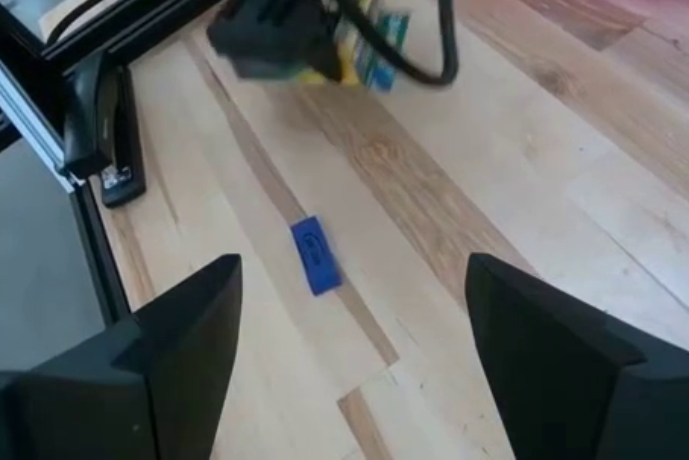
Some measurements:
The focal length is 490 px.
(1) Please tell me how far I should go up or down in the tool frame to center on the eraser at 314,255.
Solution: Down by 9.8cm.
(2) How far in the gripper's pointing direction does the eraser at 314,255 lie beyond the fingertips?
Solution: 18.3cm.
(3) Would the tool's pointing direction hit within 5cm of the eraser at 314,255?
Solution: No.
